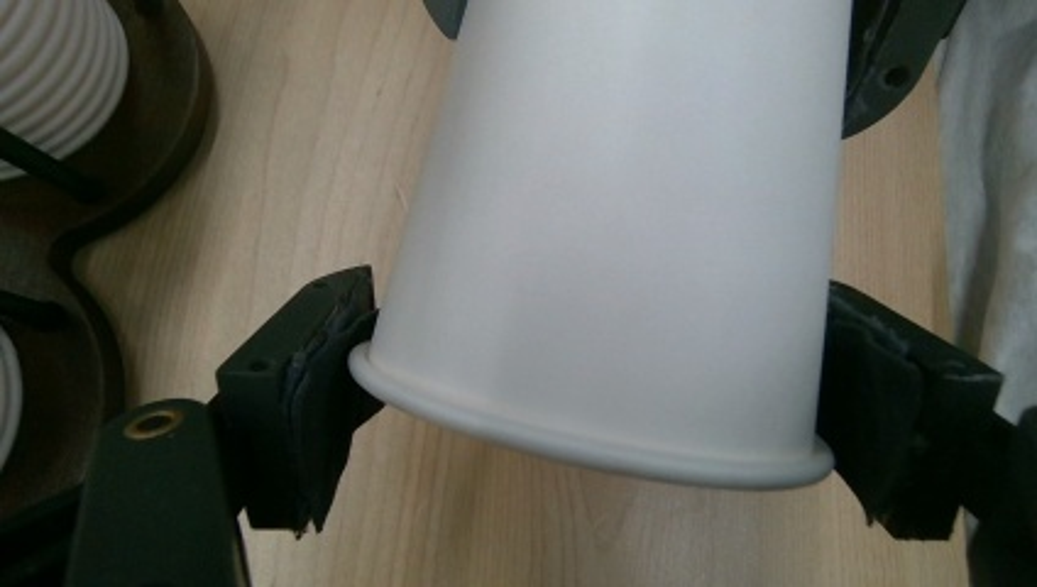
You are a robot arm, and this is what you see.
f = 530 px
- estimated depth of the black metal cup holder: 14 centimeters
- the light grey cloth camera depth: 24 centimeters
